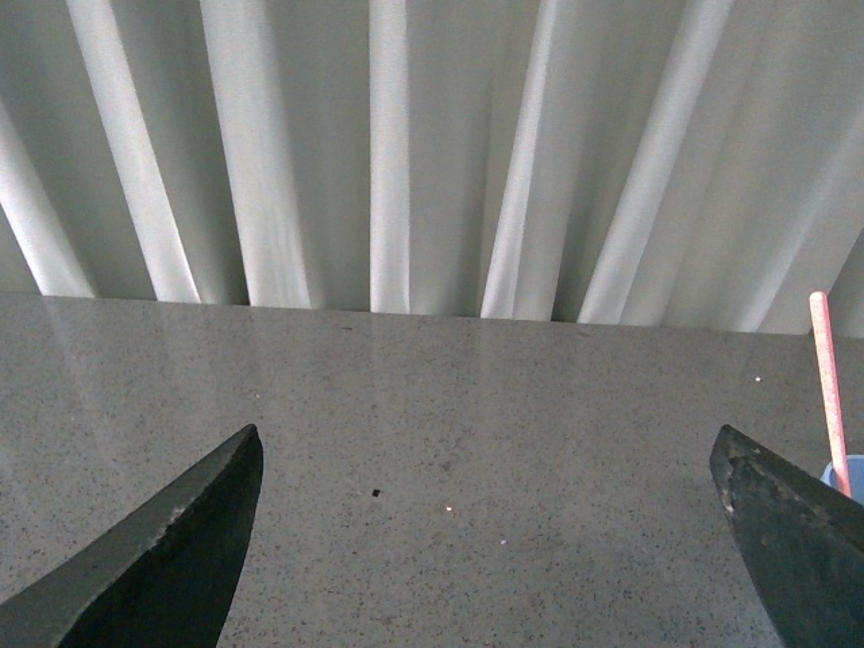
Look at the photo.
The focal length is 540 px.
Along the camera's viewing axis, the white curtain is 0.540 m out.
